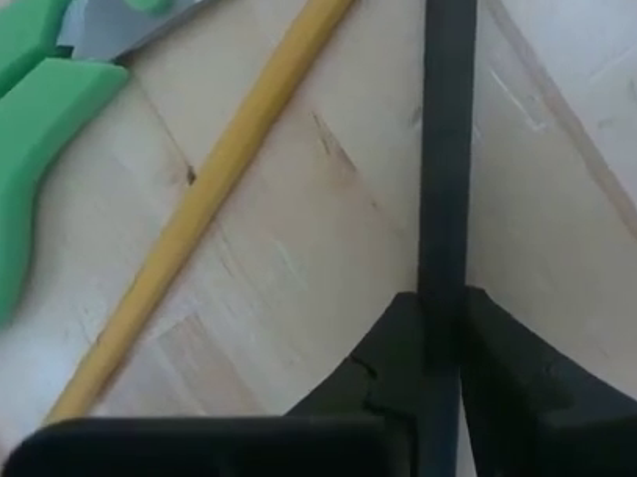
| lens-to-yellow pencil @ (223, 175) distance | 10.8 centimeters. |
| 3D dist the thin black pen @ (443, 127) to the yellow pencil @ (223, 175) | 4.6 centimeters. |
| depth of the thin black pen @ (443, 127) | 9.2 centimeters. |
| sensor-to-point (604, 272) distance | 9.3 centimeters. |
